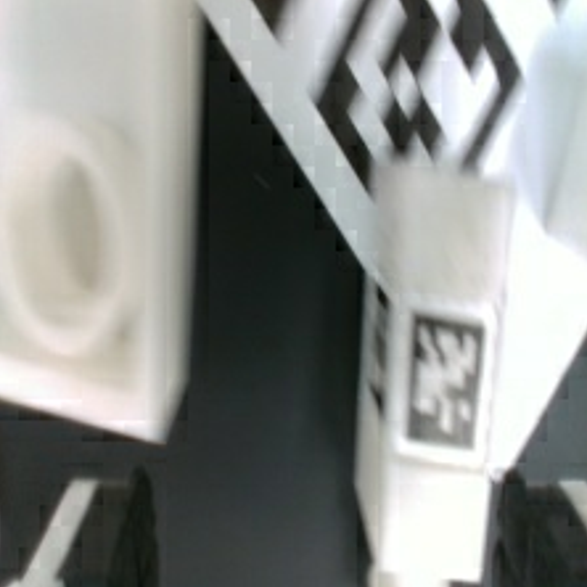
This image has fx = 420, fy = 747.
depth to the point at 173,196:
12 cm
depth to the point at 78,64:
12 cm
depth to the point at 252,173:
13 cm
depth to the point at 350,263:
14 cm
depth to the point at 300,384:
14 cm
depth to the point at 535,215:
14 cm
